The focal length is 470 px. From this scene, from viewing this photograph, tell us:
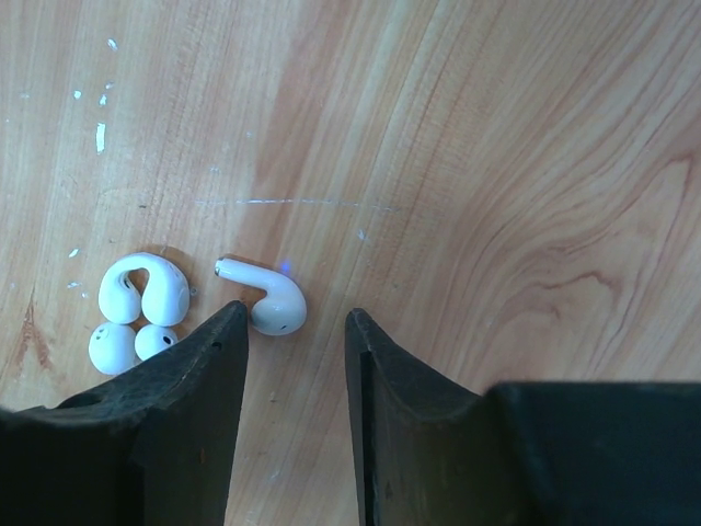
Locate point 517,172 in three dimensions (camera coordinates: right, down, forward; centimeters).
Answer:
(4.8, -2.6, 14.1)

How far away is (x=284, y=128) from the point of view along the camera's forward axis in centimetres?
13.5

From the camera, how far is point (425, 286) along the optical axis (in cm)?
15.0

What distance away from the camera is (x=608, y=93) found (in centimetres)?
13.6

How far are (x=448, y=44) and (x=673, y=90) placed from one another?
0.208ft

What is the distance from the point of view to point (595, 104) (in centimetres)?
13.6

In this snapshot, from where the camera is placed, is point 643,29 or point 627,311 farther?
point 627,311

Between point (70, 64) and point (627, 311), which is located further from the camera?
point (627, 311)

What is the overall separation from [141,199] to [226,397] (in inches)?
2.64

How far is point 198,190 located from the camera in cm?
13.9

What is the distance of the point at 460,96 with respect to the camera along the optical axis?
0.134 meters

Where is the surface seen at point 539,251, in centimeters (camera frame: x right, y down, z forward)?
(5.7, -0.4, 14.8)

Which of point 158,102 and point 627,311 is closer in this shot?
point 158,102

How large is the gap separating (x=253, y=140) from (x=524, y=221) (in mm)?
84

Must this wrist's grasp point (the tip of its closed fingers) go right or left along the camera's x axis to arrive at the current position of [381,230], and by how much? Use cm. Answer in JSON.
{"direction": "right", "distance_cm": 2.7}

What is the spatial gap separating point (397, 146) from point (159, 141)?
0.070 meters

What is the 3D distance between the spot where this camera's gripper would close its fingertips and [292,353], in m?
0.015

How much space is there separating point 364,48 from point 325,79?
0.013m

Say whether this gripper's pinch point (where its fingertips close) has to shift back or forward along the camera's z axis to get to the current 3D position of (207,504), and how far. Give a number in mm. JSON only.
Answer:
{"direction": "back", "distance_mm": 52}

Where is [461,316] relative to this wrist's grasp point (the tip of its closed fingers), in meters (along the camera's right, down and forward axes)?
(0.053, 0.000, 0.005)

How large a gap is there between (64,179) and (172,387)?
3.62 inches

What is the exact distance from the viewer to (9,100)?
130 millimetres

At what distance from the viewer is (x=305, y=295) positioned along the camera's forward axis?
150 mm

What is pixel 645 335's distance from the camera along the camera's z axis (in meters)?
0.157

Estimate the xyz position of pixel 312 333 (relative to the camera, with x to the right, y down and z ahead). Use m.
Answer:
(-0.013, 0.023, 0.154)
